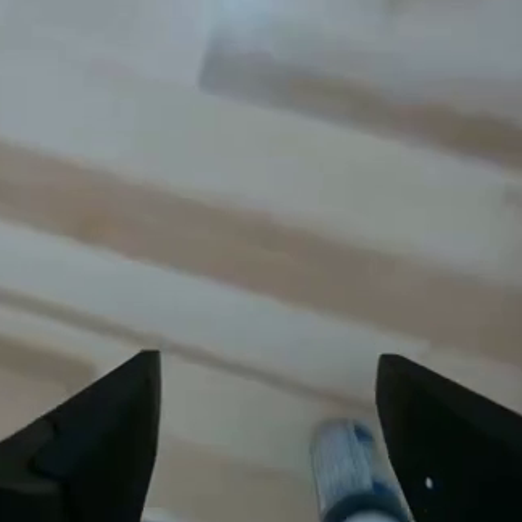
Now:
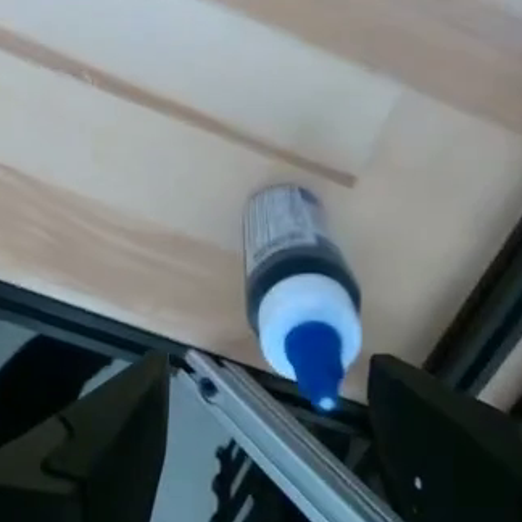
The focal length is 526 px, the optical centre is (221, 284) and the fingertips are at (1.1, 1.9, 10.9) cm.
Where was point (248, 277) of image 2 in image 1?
[321, 508]
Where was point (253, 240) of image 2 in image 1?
[323, 475]
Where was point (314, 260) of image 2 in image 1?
[371, 497]
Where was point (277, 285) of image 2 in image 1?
[346, 520]
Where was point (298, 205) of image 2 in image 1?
[355, 447]
